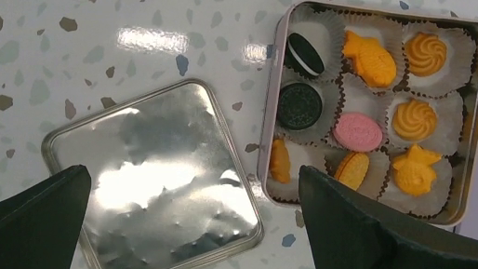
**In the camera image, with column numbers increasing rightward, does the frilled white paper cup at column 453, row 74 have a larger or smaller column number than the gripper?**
Larger

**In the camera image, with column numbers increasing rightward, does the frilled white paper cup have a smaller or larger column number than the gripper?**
Larger

